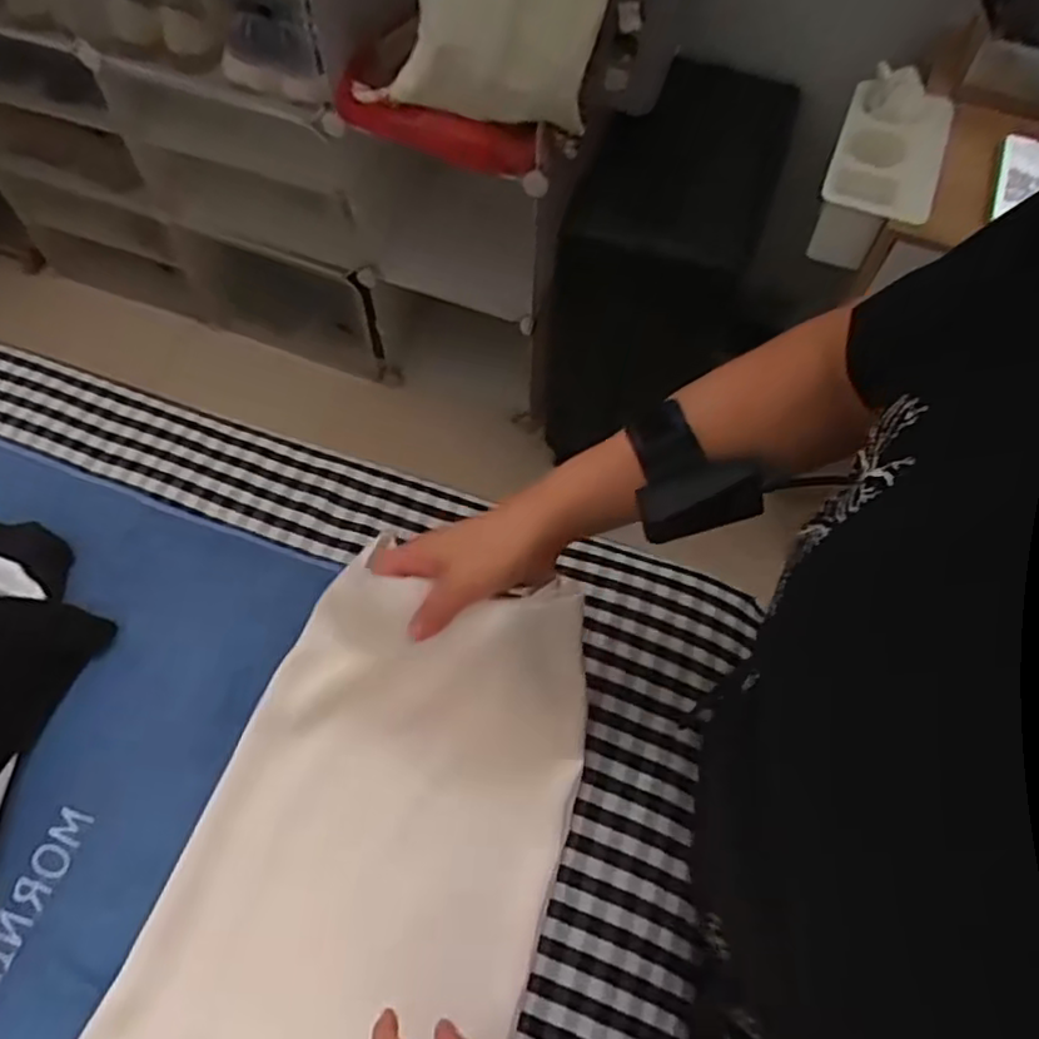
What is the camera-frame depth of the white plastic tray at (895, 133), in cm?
92.8
